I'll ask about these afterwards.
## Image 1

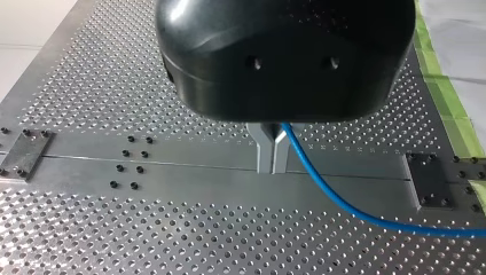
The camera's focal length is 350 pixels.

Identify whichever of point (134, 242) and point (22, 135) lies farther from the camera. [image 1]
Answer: point (22, 135)
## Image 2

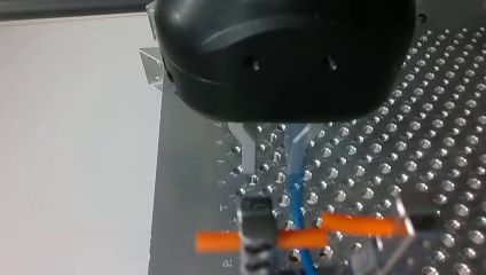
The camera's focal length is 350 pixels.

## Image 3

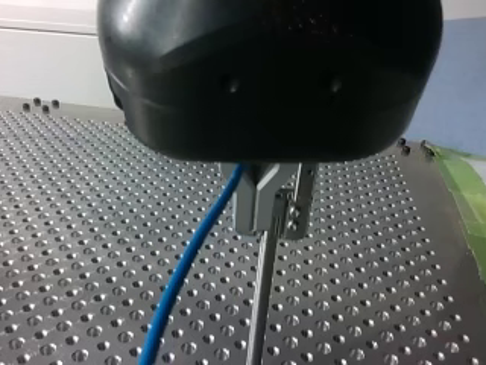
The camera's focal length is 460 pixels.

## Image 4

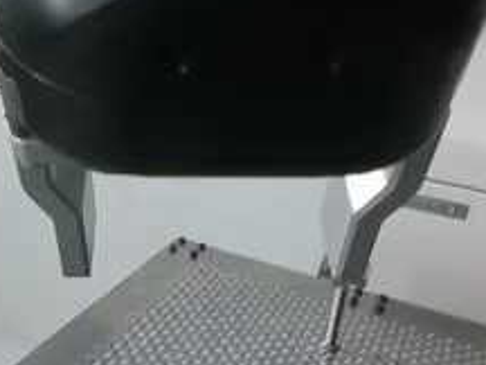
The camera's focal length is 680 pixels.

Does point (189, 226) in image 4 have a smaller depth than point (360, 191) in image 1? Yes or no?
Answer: no
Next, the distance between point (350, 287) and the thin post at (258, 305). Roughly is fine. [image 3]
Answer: 14 cm
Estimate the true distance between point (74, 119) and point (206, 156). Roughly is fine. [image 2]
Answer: 15 cm
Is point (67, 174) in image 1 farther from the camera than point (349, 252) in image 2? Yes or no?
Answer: yes
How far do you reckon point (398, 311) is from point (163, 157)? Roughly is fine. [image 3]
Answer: 31 cm
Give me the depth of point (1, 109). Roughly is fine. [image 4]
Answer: 153 cm
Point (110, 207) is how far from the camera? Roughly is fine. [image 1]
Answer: 49 cm
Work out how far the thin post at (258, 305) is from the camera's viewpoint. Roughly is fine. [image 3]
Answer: 22 cm
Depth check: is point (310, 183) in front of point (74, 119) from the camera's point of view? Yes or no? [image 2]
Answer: yes
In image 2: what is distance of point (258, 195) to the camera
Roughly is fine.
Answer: 25 cm
